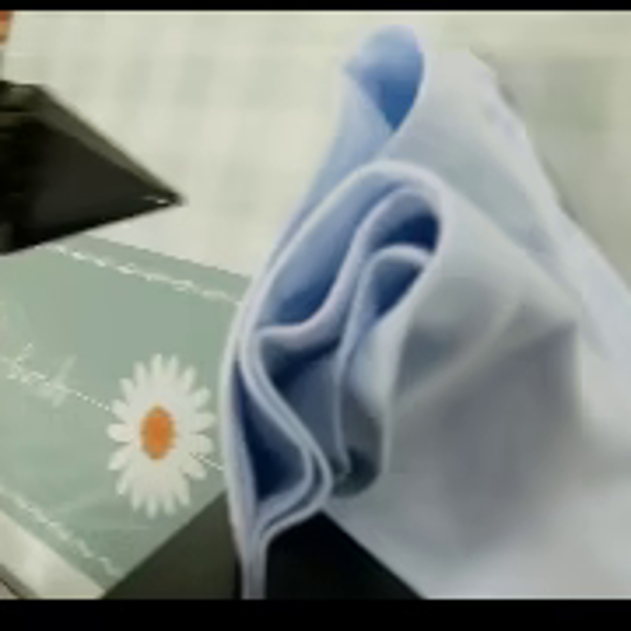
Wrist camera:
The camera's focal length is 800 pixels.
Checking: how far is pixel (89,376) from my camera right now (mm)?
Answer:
666 mm
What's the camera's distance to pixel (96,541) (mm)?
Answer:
629 mm
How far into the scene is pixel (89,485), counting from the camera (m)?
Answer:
0.646 m
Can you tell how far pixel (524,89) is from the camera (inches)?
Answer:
18.2 in
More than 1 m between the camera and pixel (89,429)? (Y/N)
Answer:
N
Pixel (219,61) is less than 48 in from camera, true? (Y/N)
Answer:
Y
